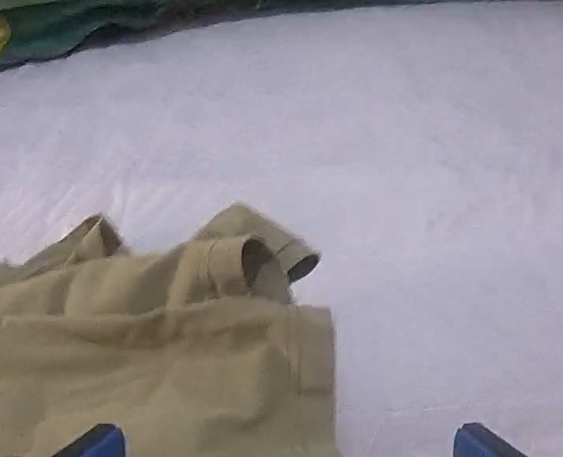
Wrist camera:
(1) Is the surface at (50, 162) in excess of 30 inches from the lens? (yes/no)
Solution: No
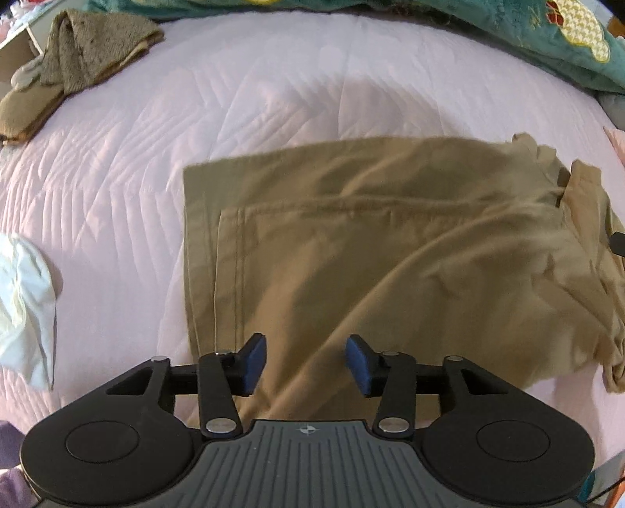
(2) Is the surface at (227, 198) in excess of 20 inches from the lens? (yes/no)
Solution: No
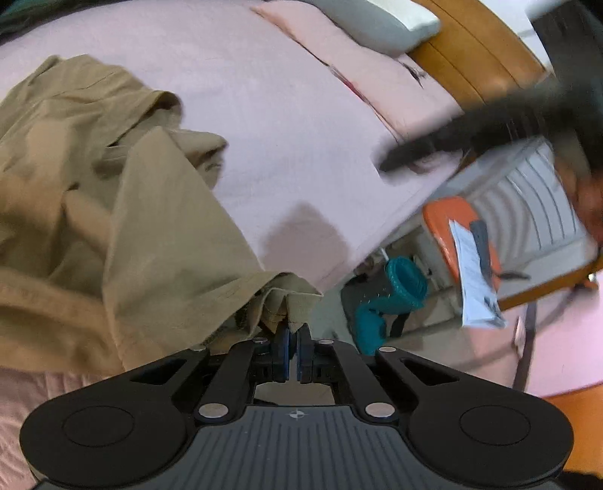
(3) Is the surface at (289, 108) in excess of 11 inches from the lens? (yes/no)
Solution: Yes
